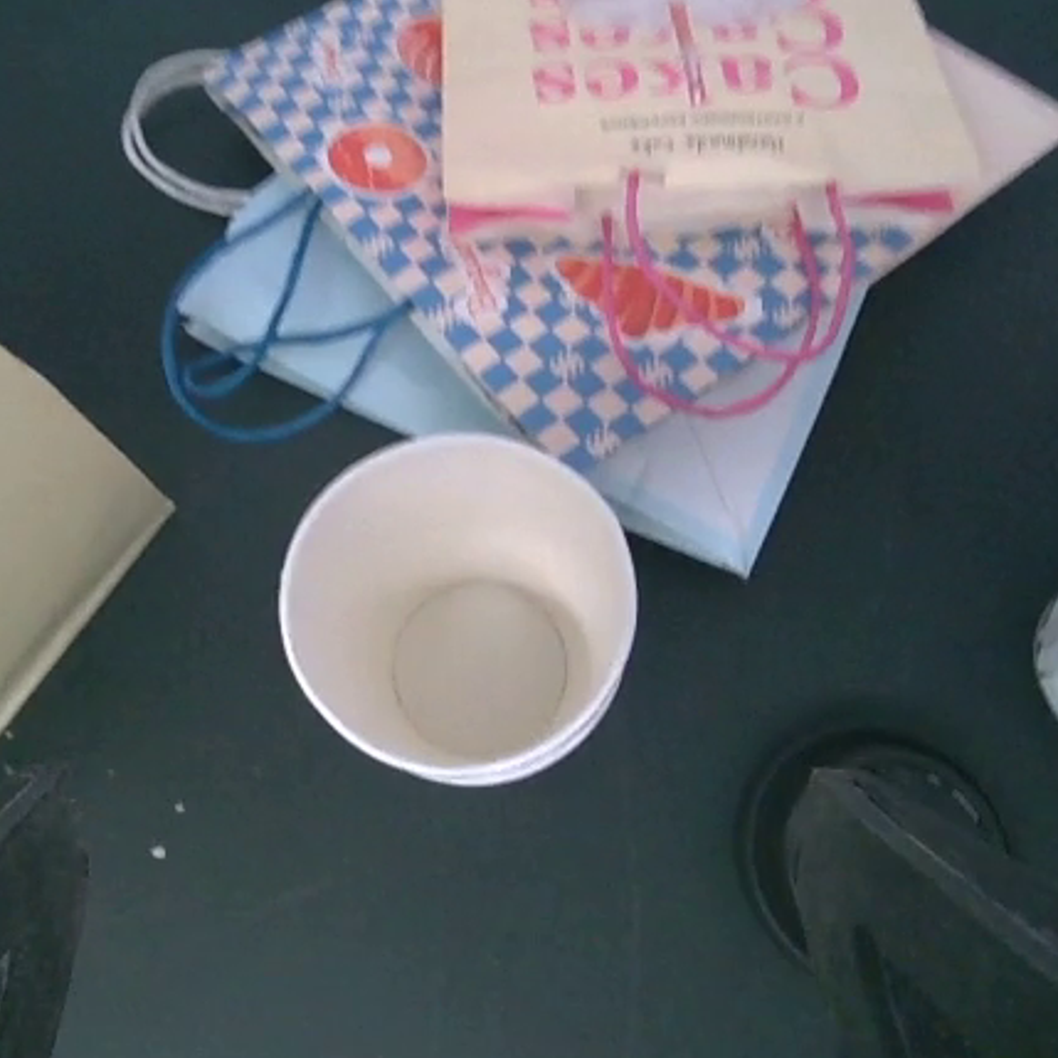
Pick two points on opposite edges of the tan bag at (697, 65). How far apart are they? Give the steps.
Real size ≈ 20.8 cm
Opposite edges: (445, 65), (938, 65)
Size in the image = 938 - 445 = 493 px
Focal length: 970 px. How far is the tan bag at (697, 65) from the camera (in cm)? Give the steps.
Depth = focal length * real size / size in the image = 970 * 20.8 / 493 = 40.9 cm
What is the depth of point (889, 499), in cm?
38.4
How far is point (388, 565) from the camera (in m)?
0.303
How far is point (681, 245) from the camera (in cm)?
39.5
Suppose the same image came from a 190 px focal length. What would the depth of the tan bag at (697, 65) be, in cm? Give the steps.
Depth = focal length * real size / size in the image = 190 * 20.8 / 493 = 8.0 cm
